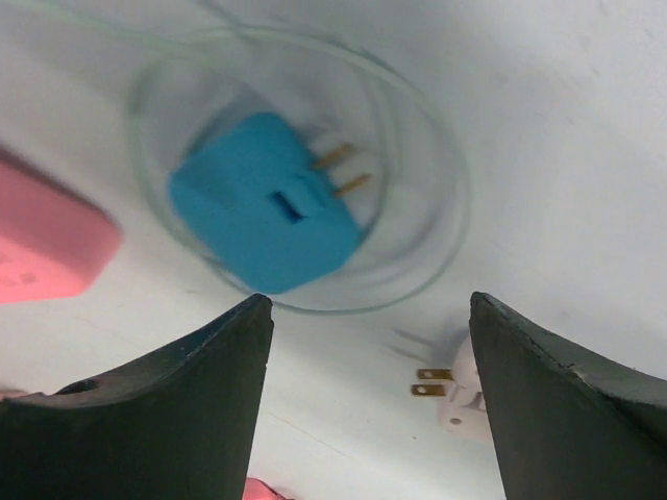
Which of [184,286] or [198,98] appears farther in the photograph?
[184,286]

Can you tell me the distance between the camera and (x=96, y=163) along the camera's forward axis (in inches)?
7.69

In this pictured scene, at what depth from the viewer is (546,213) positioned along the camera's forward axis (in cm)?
15.8

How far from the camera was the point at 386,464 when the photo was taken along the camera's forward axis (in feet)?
0.937

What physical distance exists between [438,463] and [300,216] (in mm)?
195

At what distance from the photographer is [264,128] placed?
15.5 centimetres

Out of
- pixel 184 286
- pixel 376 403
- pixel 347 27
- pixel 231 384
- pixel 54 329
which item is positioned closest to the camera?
pixel 231 384

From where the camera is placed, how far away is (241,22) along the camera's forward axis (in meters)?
0.146

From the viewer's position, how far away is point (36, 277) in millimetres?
199

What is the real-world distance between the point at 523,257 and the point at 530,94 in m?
0.064

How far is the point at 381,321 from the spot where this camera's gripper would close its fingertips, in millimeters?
65

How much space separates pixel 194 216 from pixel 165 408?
111 millimetres

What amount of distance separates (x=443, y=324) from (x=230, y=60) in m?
0.139

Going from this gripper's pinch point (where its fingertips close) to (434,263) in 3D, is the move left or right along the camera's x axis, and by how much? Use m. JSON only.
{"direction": "right", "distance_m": 0.030}

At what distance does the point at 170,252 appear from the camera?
21.7 cm

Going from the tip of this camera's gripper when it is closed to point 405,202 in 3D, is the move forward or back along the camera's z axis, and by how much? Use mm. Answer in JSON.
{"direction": "forward", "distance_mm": 21}

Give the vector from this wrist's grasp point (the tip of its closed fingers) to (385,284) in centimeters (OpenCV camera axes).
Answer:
(1.1, -0.2, 4.8)

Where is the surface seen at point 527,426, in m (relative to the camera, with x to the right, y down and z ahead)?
(0.042, 0.038, 0.093)

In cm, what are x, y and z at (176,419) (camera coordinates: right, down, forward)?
(-2.7, 2.9, 7.9)

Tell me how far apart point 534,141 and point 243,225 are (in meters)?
0.108

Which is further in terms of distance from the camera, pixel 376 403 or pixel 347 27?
pixel 376 403

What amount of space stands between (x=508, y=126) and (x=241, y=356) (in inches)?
4.30

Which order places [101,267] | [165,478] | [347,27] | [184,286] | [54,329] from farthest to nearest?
[54,329] > [184,286] > [101,267] > [347,27] > [165,478]

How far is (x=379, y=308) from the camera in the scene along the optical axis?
20.6 cm

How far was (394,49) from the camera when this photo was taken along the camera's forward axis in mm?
139

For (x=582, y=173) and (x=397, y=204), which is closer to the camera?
(x=582, y=173)

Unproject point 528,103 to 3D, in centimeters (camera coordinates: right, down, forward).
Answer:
(6.3, -4.7, 13.8)
